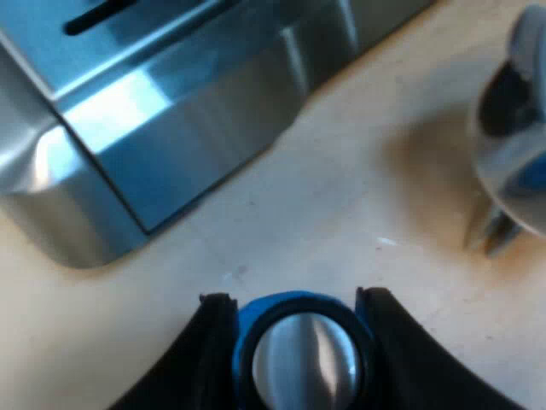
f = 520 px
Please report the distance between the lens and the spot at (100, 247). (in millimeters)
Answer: approx. 138 mm
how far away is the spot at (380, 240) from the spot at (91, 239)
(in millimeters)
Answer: approx. 89 mm
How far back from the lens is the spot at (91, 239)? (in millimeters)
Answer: approx. 134 mm
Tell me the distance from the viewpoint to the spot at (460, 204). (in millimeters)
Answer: approx. 177 mm
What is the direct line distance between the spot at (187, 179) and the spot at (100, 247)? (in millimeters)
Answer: approx. 29 mm
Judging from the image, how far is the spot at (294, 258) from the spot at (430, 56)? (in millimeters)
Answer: approx. 96 mm
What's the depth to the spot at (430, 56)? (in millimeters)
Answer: approx. 198 mm
